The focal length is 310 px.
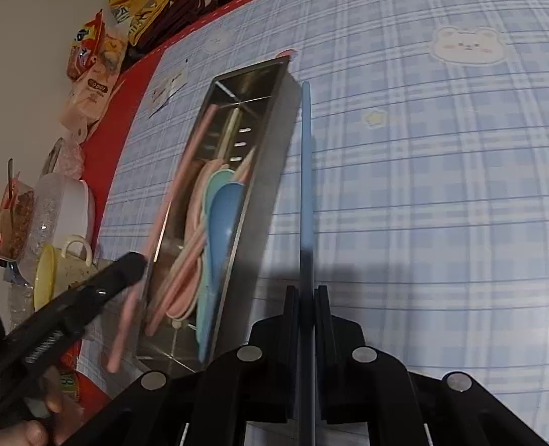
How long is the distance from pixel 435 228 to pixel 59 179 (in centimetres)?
51.5

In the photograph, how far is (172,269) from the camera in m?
0.244

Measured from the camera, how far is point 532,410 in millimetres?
102

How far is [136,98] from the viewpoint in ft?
1.684

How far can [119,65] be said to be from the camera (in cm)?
65.0

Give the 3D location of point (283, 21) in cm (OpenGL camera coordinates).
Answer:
(0.6, 25.2, -33.0)

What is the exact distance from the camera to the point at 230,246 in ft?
0.670

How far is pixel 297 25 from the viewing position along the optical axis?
12.21 inches

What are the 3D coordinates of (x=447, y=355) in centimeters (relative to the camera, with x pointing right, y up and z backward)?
(9.6, -7.7, -14.5)

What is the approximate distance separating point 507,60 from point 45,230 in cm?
57.2

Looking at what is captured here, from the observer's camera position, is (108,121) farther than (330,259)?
Yes

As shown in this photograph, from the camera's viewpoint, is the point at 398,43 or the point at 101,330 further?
the point at 101,330

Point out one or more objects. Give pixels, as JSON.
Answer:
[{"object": "blue chopstick", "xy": [306, 160]}]

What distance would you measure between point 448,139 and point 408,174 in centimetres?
3.8

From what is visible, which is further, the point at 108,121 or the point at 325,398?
the point at 108,121

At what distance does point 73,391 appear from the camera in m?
0.358

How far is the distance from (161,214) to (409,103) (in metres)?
0.224

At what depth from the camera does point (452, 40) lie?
19.5 cm
